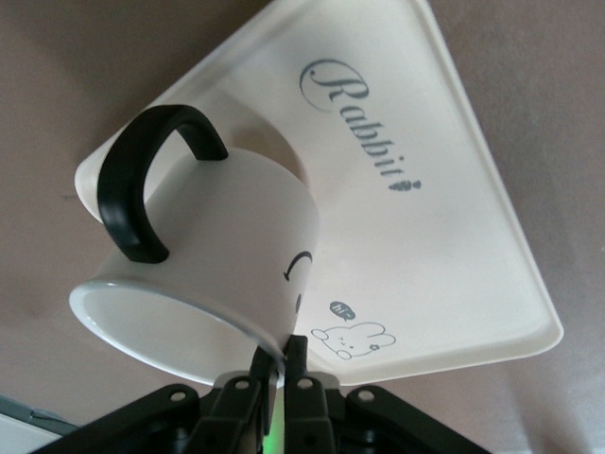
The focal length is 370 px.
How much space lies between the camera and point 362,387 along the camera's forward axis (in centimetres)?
11.4

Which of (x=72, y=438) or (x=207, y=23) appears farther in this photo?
(x=207, y=23)

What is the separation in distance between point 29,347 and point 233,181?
424 millimetres

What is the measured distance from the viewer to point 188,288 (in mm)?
121

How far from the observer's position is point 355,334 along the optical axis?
0.32 m

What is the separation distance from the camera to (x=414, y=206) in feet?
0.69

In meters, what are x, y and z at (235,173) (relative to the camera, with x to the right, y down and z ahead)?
(-0.030, -0.025, 0.158)

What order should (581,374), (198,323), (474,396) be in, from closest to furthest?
(198,323) < (581,374) < (474,396)

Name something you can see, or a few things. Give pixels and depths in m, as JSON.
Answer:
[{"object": "tray", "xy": [425, 245], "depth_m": 0.232}, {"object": "cup", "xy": [218, 256], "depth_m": 0.133}]

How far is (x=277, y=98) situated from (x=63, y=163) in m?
0.14

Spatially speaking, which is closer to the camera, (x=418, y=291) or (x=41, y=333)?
(x=418, y=291)

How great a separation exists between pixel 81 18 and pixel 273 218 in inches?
4.85

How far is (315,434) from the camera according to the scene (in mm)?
87

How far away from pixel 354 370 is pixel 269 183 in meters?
0.27

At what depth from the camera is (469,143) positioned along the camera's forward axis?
7.05 inches

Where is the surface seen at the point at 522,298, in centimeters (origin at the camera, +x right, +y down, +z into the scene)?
(15.3, 4.7, 25.6)

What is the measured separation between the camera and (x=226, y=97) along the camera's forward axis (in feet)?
0.58

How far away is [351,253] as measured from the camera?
0.802 ft
